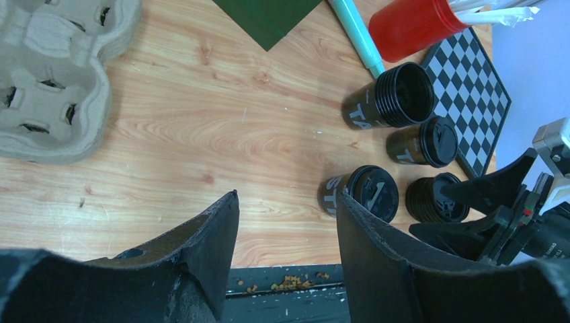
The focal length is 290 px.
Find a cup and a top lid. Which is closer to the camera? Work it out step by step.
Cup: at (392, 102), depth: about 39.6 cm
Top lid: at (440, 140), depth: about 48.1 cm
Compare the depths: 39.6 < 48.1
Answer: cup
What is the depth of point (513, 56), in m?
0.823
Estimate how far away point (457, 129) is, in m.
0.652
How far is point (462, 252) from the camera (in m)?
0.305
